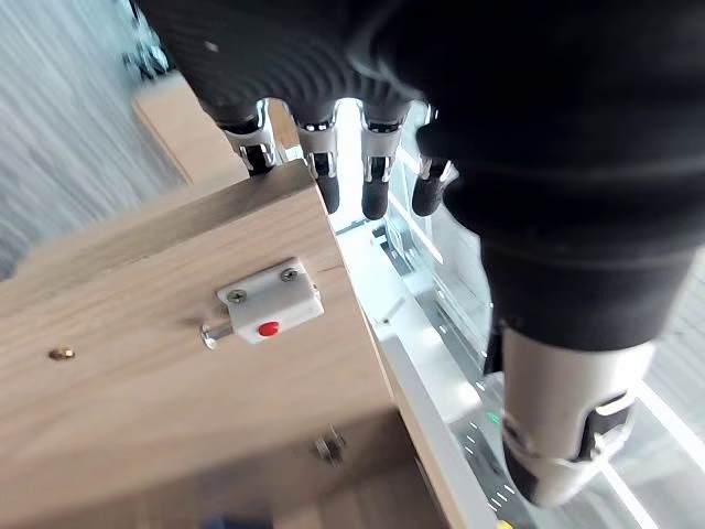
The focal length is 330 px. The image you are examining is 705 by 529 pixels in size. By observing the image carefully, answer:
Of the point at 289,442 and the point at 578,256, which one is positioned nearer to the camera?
the point at 578,256

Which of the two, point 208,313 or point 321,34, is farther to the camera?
point 208,313

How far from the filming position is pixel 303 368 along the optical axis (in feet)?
1.057

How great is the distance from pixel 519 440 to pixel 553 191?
6.9cm

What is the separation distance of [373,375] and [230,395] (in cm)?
14.5

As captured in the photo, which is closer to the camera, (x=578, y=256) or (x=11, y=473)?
(x=578, y=256)

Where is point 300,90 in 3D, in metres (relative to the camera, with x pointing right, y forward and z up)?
(-0.014, 0.072, 0.039)

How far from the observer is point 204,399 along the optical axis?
0.996 feet

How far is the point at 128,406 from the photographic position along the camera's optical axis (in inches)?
11.10

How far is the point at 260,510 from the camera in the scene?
464mm

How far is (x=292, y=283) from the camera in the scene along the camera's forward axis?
0.243 meters

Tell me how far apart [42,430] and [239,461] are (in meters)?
0.181

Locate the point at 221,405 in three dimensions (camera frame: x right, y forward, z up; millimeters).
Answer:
(-133, 315, -122)

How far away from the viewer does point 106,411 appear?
0.911ft

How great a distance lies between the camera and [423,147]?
6.1cm

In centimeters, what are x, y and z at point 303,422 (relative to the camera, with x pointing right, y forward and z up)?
(-6.6, 37.1, -16.4)

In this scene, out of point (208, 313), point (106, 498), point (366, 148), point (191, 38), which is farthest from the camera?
point (106, 498)

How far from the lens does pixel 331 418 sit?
383 millimetres

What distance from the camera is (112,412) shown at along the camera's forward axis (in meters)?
0.281

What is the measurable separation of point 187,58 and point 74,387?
0.296 meters

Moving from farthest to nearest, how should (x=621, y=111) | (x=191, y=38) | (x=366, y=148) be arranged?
(x=366, y=148) > (x=191, y=38) > (x=621, y=111)

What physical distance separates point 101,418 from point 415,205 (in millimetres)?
312
